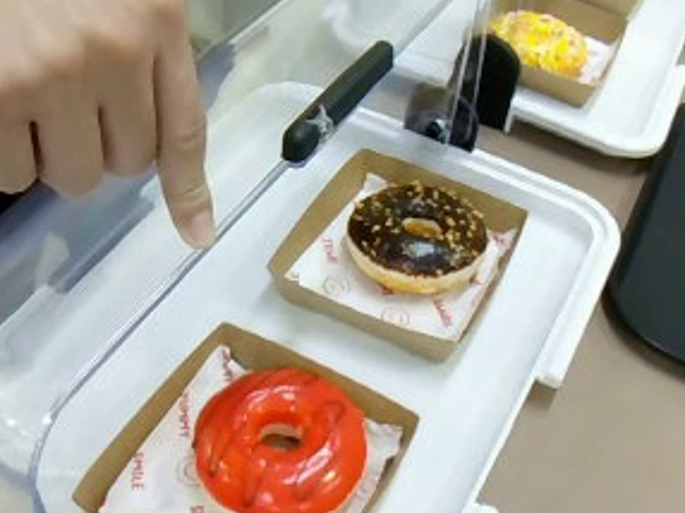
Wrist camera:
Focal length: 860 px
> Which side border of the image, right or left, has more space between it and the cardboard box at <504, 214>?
left
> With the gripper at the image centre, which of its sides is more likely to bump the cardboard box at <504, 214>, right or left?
right
